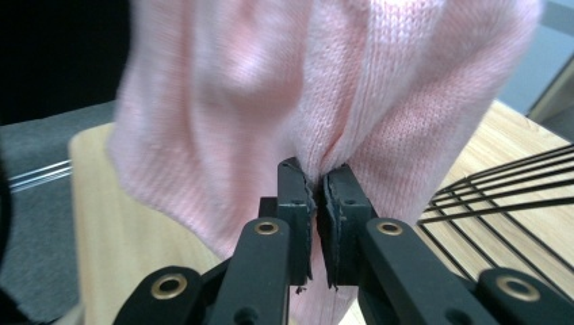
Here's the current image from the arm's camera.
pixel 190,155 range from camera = 17.2 cm
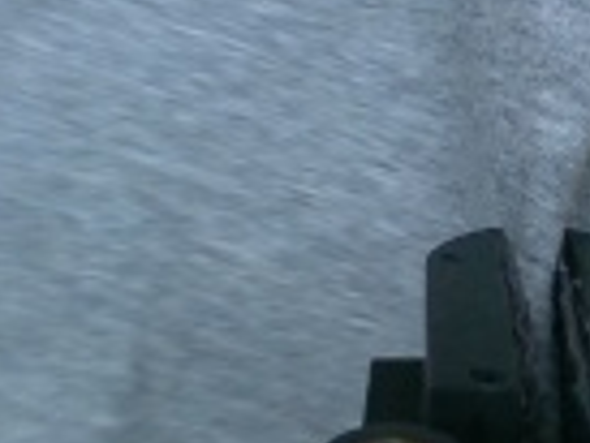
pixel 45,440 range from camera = 13.9 cm
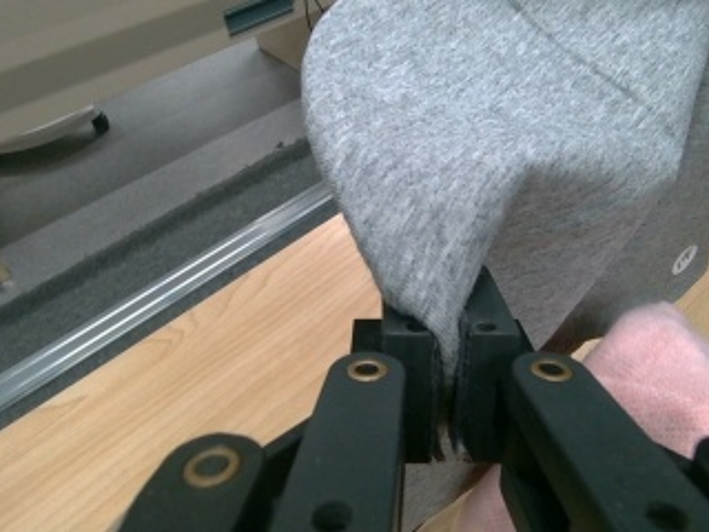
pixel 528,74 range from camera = 10.6 cm
